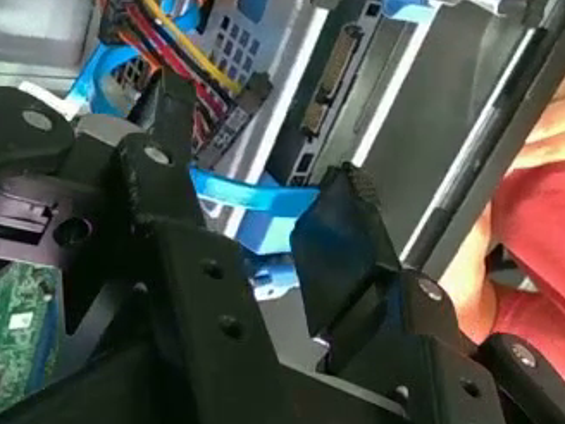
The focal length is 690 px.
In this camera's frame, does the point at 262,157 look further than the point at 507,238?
No

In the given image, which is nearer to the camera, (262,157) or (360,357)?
(360,357)

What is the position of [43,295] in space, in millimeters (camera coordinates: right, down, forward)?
(-141, 50, 393)

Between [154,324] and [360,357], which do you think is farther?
[360,357]

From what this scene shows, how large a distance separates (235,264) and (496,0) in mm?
180

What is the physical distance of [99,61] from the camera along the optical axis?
26.0 centimetres

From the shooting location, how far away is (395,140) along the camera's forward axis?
29.9cm

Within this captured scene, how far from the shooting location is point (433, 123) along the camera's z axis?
10.99 inches

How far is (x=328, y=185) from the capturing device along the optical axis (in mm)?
158

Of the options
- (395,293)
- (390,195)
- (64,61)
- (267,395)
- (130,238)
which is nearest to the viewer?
(267,395)

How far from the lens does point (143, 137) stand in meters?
0.12

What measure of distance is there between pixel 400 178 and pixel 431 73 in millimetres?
45

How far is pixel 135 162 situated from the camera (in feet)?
0.36

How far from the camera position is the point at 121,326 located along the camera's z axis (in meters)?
0.09

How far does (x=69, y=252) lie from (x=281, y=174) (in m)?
0.13

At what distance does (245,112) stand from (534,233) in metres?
0.72

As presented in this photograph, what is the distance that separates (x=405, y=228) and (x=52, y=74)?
7.30 inches

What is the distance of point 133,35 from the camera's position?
178 millimetres

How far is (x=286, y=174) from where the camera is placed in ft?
0.77

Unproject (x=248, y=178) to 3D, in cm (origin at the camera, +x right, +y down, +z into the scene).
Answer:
(-1.2, -1.1, 23.3)

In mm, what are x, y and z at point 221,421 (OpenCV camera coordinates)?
(-6, 21, 67)

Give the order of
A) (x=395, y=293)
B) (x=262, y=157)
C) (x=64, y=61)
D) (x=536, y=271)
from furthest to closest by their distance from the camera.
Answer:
1. (x=536, y=271)
2. (x=64, y=61)
3. (x=262, y=157)
4. (x=395, y=293)
